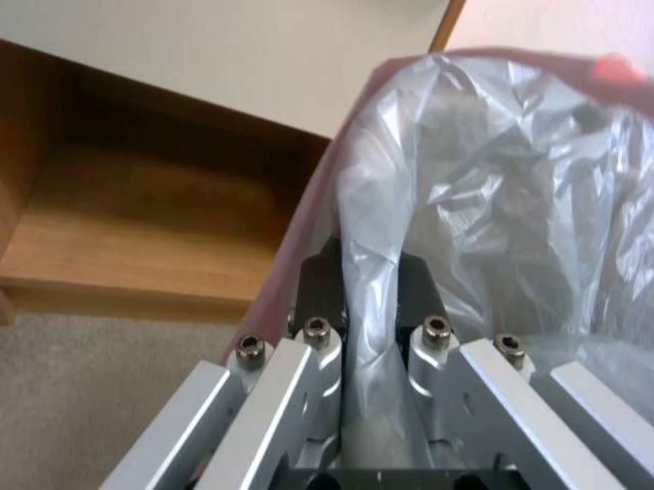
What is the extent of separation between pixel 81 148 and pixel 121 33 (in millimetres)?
310

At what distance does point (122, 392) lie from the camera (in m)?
0.398

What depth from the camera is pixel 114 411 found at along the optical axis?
385mm

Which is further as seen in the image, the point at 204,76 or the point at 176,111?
the point at 176,111

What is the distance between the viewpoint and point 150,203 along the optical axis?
0.474 m

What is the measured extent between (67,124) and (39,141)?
3.24 inches

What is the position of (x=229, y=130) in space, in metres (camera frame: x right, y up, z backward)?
(-0.190, 0.166, -0.634)

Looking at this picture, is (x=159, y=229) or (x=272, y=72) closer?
(x=272, y=72)

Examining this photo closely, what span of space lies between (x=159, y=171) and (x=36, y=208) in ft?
0.510

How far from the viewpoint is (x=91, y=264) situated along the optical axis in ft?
1.292

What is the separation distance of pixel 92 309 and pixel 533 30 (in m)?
0.906

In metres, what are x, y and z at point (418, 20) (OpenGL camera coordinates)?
(0.075, 0.142, -0.276)

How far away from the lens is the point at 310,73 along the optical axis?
289 mm

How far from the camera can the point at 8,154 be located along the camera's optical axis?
0.348m

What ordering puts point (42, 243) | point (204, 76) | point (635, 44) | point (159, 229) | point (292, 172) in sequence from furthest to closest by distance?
1. point (635, 44)
2. point (292, 172)
3. point (159, 229)
4. point (42, 243)
5. point (204, 76)

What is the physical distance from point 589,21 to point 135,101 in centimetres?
94.9

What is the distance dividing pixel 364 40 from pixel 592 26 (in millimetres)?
771

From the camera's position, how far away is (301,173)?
0.612 meters

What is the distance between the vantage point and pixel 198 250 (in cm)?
46.5

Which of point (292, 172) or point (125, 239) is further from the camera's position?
point (292, 172)

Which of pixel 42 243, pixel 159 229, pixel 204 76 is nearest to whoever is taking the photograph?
pixel 204 76

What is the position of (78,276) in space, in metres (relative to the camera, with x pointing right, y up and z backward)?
(-0.290, -0.027, -0.381)

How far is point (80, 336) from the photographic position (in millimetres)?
409
